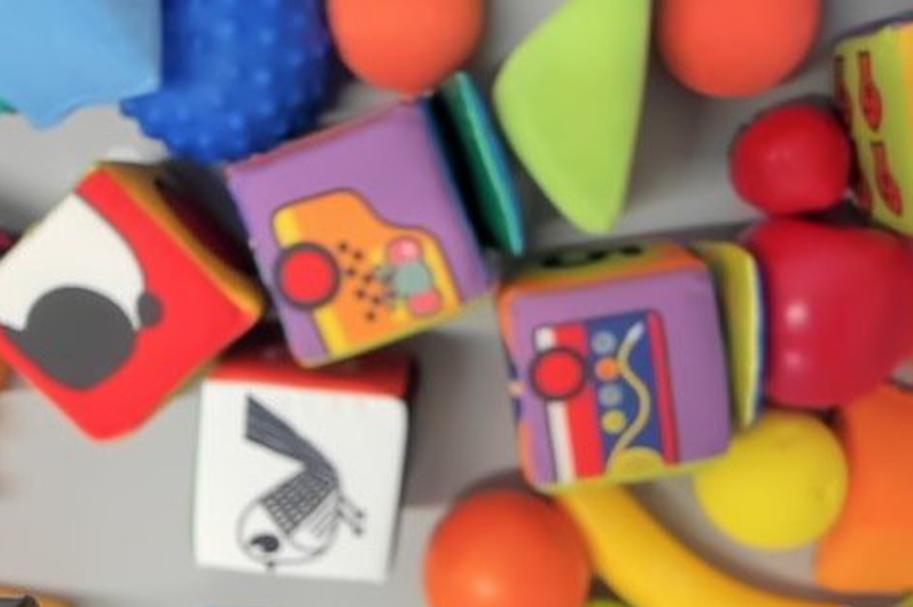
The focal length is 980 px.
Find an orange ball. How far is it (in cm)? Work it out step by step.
Location: (505, 574)
Endpoints: (427, 547), (584, 599)
Size in the image = √((584 - 427)² + (599 - 547)²) = 165 px
True size ≈ 7.1 cm
Distance from the camera = focal length · true size / size in the image = 980 · 7.1 / 165 = 42.2 cm
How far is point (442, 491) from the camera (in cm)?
46.5
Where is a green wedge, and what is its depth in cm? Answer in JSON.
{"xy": [586, 86], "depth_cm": 34.1}
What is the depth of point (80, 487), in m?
0.467
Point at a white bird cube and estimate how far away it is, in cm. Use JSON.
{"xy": [300, 475], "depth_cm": 38.1}
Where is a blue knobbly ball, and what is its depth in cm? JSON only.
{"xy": [236, 37], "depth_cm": 34.0}
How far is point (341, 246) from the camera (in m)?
0.354
